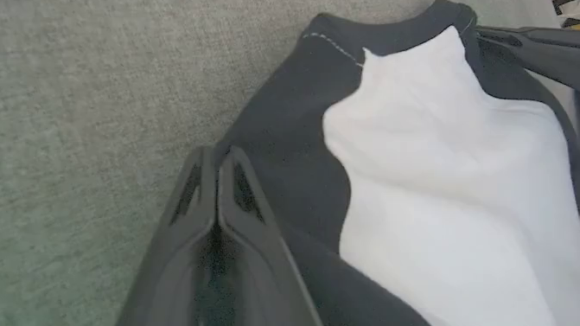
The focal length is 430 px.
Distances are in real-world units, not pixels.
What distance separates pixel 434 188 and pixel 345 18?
8.2cm

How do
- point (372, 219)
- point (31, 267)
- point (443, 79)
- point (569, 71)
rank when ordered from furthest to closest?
1. point (569, 71)
2. point (443, 79)
3. point (372, 219)
4. point (31, 267)

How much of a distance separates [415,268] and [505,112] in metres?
0.139

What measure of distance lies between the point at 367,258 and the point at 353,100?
59 mm

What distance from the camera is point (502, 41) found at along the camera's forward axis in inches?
10.56

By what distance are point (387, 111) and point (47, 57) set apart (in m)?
0.136

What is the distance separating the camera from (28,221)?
3.61 inches

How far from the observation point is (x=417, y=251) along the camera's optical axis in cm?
17.7

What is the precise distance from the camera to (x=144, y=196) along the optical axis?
0.111 m

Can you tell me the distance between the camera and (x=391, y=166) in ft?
0.593

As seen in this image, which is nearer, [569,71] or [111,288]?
[111,288]

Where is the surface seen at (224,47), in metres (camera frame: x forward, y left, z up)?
(0.136, 0.022, 0.038)

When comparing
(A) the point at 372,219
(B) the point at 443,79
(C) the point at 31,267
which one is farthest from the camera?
(B) the point at 443,79

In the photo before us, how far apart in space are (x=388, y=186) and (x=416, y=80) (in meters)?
0.062

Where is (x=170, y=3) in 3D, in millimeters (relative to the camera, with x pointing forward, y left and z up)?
(123, 37, 49)

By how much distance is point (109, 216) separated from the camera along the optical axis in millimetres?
104

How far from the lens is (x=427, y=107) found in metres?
0.210

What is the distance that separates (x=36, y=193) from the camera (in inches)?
3.67

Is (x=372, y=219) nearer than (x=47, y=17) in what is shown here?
No

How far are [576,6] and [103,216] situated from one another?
59.17 inches

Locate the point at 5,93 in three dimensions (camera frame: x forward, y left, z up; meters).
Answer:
(0.089, 0.065, 0.015)

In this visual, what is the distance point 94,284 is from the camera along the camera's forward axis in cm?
10.1
